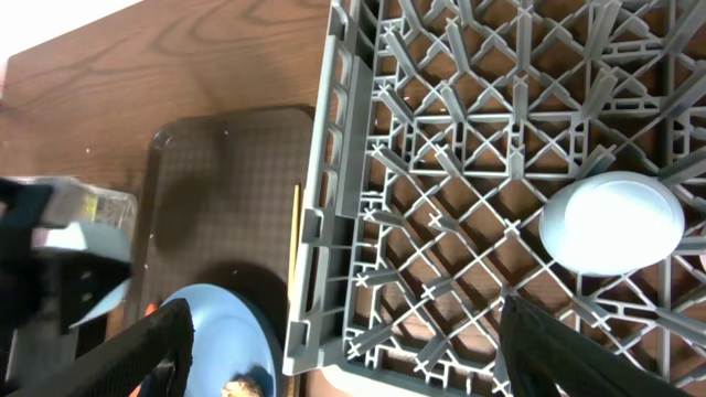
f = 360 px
Question: With the gripper opened to 4 centimetres, will the upturned cup fit between the fingers? True or false?
Answer: False

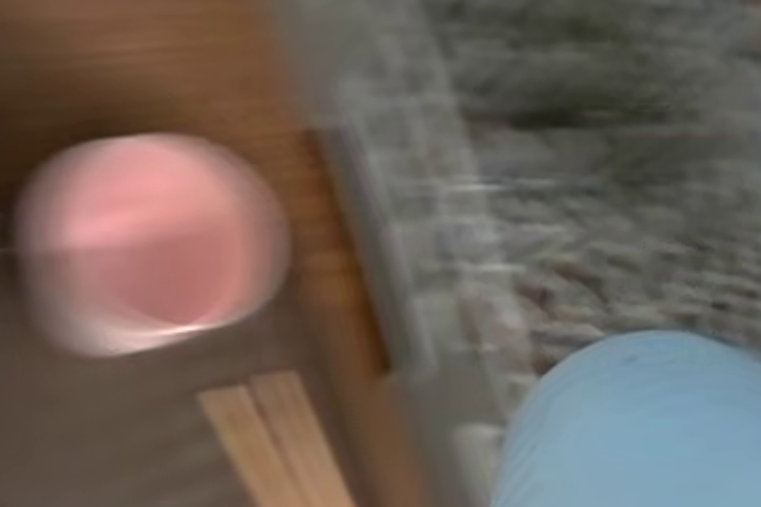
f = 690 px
Question: With the gripper opened to 3 centimetres, will the pink cup fit between the fingers? True or false?
Answer: False

